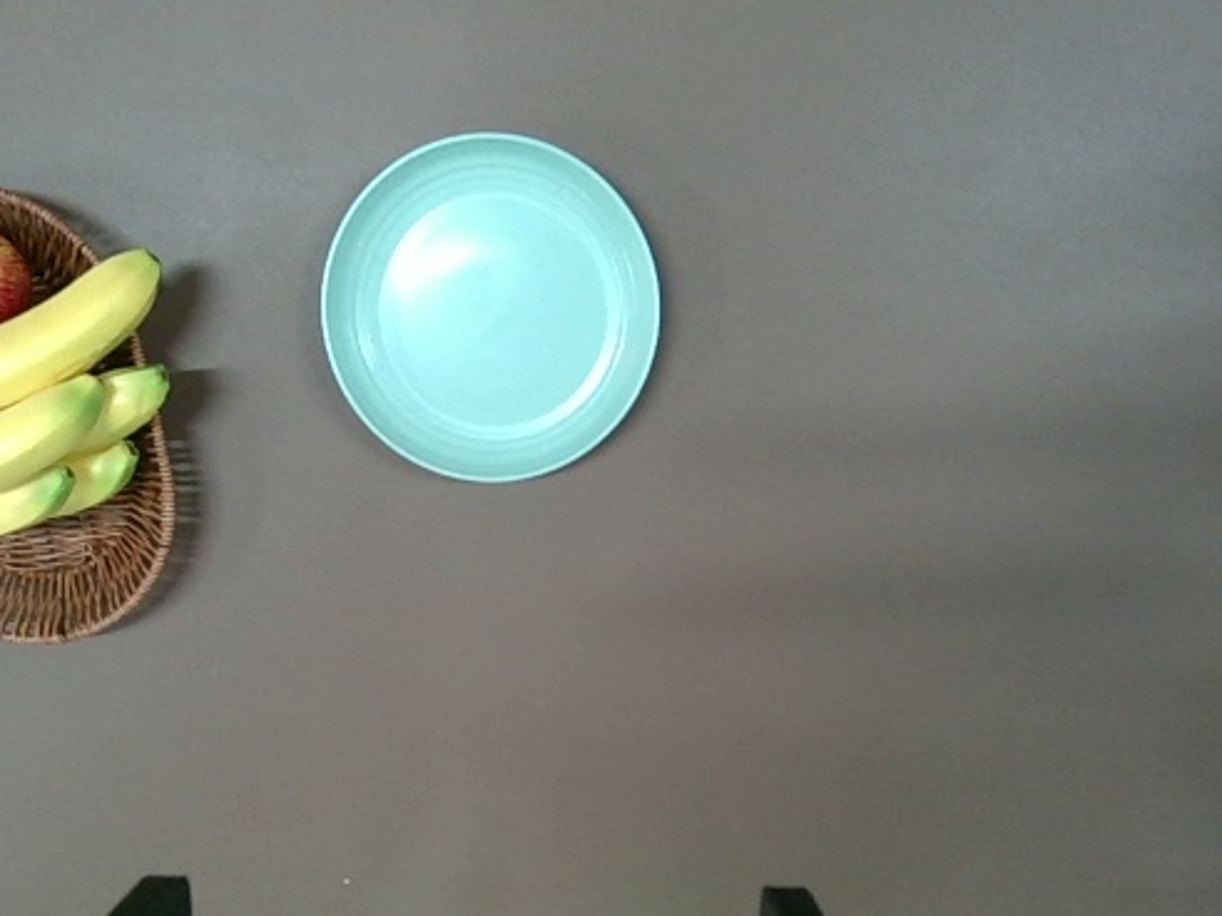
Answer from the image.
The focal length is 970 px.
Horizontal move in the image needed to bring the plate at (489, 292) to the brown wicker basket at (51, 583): left.
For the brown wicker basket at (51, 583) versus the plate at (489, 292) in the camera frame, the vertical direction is down.
